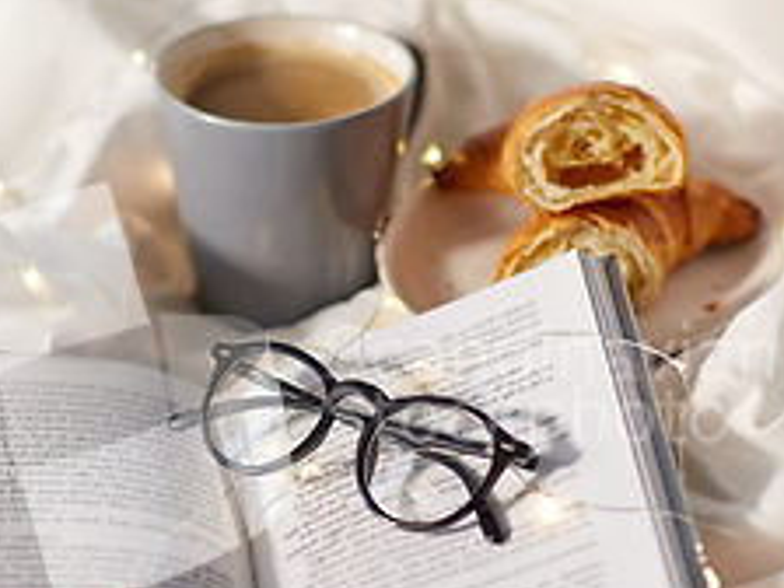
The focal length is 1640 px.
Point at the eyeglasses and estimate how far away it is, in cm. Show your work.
Location: (390, 435)
Edges: (208, 386), (533, 467)
Size in the image = sqrt((533 - 208)^2 + (467 - 386)^2) = 335 px
Physical size: about 12.3 cm
Depth = focal length * physical size / size in the image = 1640 * 12.3 / 335 = 60.2 cm
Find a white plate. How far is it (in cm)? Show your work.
Location: (484, 222)
Edges: (383, 239), (775, 281)
Size in the image = sqrt((775 - 383)^2 + (281 - 239)^2) = 394 px
Physical size: about 16.9 cm
Depth = focal length * physical size / size in the image = 1640 * 16.9 / 394 = 70.3 cm
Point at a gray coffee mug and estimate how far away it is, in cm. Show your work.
Location: (285, 169)
Edges: (264, 323), (302, 19)
Size in the image = sqrt((302 - 264)^2 + (323 - 19)^2) = 306 px
Physical size: about 13.0 cm
Depth = focal length * physical size / size in the image = 1640 * 13.0 / 306 = 69.7 cm
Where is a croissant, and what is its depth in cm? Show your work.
Location: (638, 232)
Edges: (498, 260), (757, 215)
Size in the image = sqrt((757 - 498)^2 + (260 - 215)^2) = 263 px
Physical size: about 10.6 cm
Depth = focal length * physical size / size in the image = 1640 * 10.6 / 263 = 66.1 cm
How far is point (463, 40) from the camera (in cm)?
79.3
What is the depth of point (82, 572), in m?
0.567
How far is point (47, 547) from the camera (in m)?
0.573
